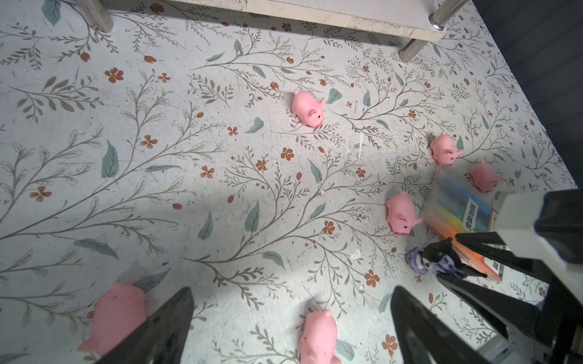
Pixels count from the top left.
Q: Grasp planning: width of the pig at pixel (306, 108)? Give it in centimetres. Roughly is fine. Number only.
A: 4
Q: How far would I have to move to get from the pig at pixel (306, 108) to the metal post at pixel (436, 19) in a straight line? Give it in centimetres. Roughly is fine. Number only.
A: 27
